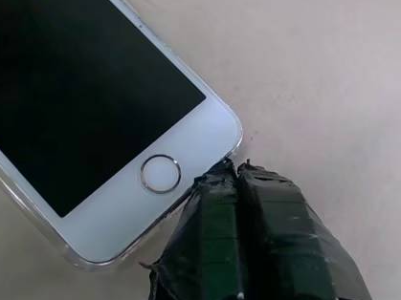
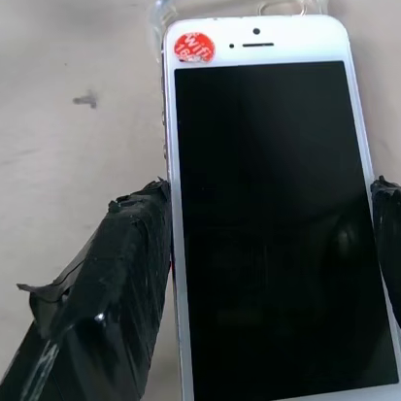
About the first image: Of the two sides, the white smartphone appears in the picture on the left.
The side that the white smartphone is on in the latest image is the right.
